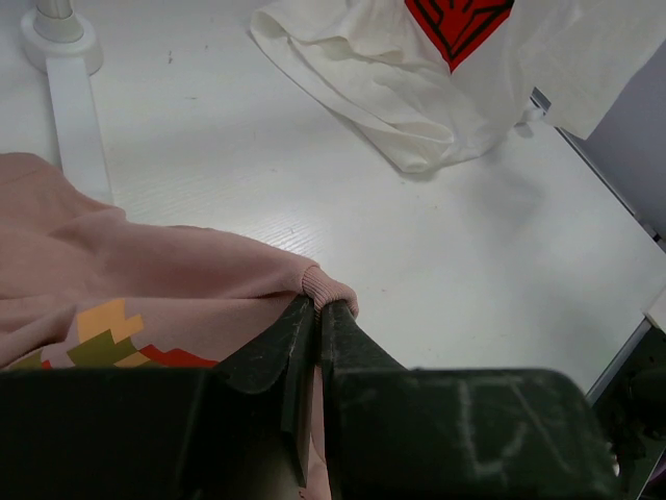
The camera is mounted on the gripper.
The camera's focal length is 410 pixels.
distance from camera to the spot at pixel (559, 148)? around 566 mm
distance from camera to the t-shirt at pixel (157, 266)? around 229 mm
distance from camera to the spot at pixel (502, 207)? around 472 mm
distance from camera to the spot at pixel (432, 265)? around 403 mm
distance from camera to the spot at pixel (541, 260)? around 456 mm
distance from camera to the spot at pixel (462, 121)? around 504 mm
